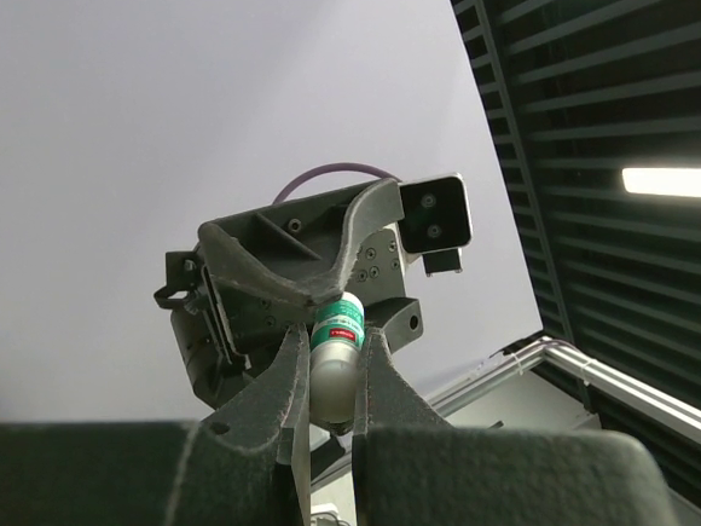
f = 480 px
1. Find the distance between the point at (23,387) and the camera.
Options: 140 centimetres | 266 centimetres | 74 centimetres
74 centimetres
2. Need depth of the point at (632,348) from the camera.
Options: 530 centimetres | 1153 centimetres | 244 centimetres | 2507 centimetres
244 centimetres
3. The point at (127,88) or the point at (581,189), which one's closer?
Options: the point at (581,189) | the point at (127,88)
the point at (127,88)
